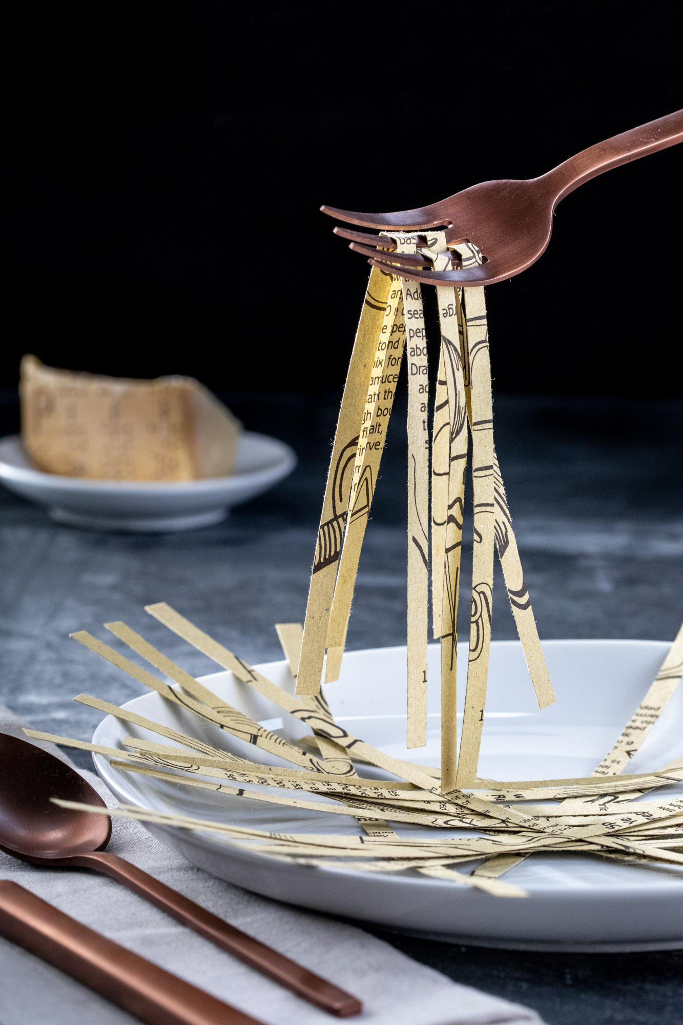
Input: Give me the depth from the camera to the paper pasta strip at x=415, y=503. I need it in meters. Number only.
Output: 0.518
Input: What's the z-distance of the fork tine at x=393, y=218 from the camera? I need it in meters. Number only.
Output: 0.528
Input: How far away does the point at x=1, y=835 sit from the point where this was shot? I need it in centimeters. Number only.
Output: 51.6
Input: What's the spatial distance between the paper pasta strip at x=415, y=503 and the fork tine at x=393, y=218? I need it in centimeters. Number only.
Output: 8.7
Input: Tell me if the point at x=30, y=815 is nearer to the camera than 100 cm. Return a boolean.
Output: True
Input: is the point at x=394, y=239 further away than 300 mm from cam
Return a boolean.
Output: True
